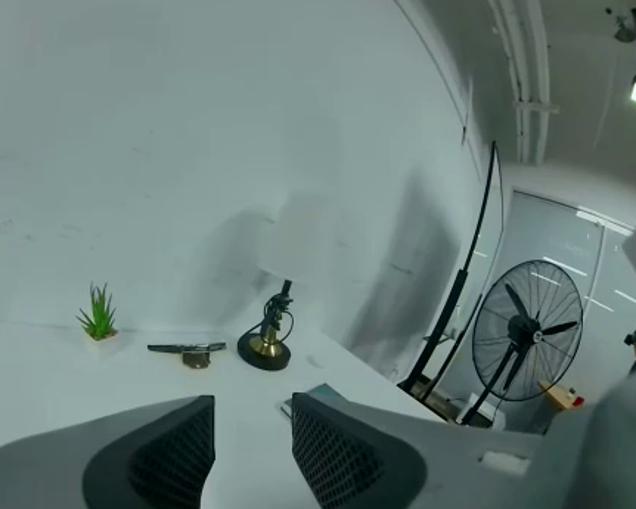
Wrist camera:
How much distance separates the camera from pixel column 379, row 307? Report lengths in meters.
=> 1.09
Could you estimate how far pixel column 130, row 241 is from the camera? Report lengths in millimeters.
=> 322
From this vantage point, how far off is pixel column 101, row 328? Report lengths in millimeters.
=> 238
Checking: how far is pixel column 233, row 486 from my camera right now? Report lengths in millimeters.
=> 170
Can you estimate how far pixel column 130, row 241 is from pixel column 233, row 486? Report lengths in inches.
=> 17
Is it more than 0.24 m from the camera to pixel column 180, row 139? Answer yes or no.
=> yes
